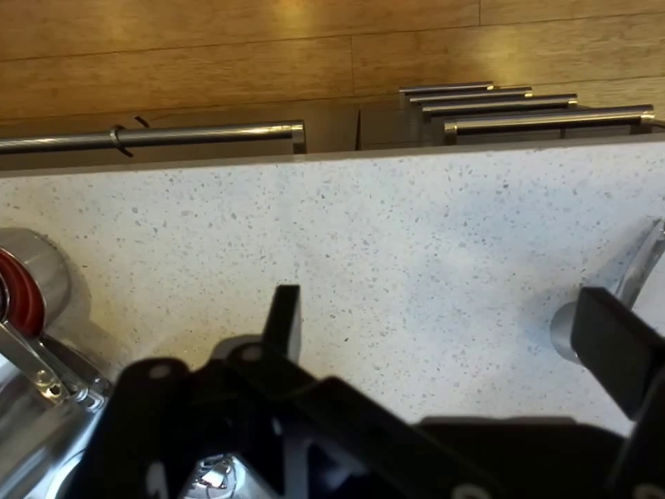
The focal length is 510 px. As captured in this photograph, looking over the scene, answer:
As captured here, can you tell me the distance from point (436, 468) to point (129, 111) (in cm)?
137.8

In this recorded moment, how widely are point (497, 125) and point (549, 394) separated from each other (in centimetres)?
23.1

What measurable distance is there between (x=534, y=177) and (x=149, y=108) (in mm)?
1143

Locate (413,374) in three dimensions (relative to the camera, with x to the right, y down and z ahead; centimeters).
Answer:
(6.8, 10.5, 42.5)

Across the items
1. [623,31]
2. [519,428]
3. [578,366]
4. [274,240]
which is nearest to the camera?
[519,428]

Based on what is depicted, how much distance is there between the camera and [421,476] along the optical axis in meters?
0.071

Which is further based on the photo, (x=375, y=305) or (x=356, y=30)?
(x=356, y=30)

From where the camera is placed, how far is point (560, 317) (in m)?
0.394

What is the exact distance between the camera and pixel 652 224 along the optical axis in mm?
370

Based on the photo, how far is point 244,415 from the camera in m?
0.114

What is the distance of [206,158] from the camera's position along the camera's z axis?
0.407 m

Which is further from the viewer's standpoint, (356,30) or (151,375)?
(356,30)

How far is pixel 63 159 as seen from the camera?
433mm

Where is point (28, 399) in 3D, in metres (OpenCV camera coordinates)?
(-0.220, 0.109, 0.372)

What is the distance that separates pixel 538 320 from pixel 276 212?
22.3 cm

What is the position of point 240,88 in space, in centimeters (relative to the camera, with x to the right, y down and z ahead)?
(-22.8, -39.8, 126.1)

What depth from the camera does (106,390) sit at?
0.394m

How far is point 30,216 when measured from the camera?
0.392m

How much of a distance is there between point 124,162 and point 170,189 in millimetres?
72

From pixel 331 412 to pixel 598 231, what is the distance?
35.0 centimetres

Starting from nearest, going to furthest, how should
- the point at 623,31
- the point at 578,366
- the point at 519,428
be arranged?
the point at 519,428 → the point at 578,366 → the point at 623,31

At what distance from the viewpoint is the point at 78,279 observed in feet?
1.341
